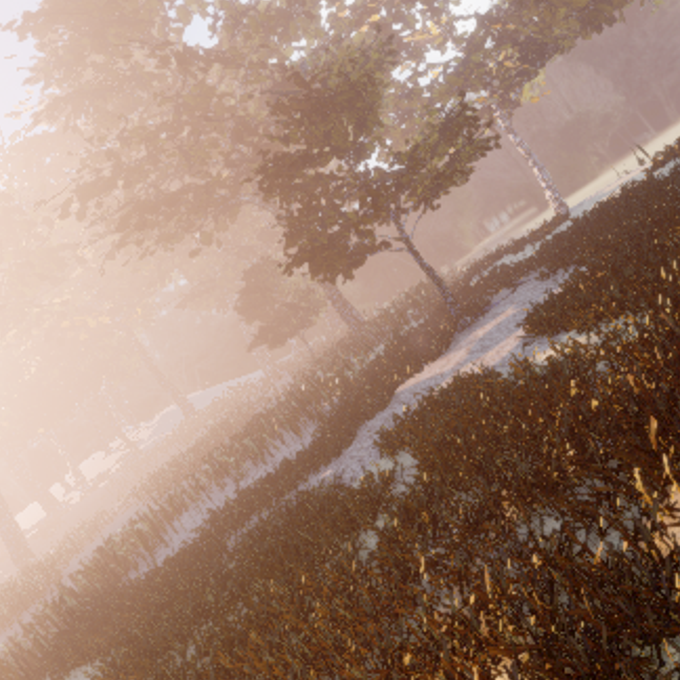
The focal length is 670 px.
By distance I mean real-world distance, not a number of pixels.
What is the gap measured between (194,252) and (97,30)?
1206cm

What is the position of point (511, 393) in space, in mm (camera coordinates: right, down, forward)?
(2452, 753, 10473)

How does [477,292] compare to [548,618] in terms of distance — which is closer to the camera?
[548,618]

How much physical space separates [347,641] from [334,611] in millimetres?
725

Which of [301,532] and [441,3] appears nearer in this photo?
[301,532]

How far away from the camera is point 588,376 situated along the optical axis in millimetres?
9553

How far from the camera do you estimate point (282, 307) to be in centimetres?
4341

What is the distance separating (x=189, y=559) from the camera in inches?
562

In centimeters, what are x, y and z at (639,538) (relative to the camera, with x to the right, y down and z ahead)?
(226, 151, 567)

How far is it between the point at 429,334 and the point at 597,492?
14.9 m

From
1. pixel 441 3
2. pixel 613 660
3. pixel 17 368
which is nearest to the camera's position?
pixel 613 660

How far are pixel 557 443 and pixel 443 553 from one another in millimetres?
1742

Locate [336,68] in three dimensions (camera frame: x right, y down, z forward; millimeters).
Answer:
(-185, -8425, 20417)

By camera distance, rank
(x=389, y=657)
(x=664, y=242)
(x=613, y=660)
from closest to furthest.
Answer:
(x=613, y=660) < (x=389, y=657) < (x=664, y=242)

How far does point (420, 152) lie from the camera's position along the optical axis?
19206 mm

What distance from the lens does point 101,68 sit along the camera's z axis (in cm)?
3220

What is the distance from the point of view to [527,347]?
13.6m

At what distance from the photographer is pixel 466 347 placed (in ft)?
57.9

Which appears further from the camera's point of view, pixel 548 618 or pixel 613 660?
pixel 548 618

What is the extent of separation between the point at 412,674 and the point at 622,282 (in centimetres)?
862

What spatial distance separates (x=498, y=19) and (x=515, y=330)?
24.8m

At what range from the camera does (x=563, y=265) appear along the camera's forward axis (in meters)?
17.9

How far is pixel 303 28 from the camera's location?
30.9 meters
